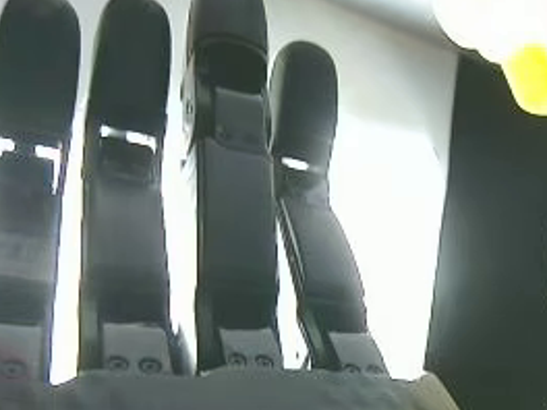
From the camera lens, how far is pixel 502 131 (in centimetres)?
68.3

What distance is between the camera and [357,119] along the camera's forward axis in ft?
1.970

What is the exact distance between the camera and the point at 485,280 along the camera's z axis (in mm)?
674

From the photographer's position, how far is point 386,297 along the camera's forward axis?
61.5cm

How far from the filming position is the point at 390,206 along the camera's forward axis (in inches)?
24.44
